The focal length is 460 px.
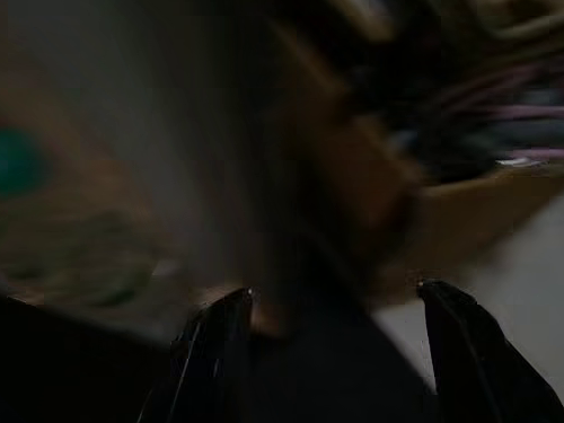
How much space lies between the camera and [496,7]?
22.2 cm

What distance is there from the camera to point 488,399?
71 mm

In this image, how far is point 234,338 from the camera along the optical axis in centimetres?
8.9

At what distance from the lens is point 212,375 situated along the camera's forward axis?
78 millimetres

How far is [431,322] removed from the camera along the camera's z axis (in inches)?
4.03

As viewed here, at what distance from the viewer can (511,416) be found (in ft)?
0.22
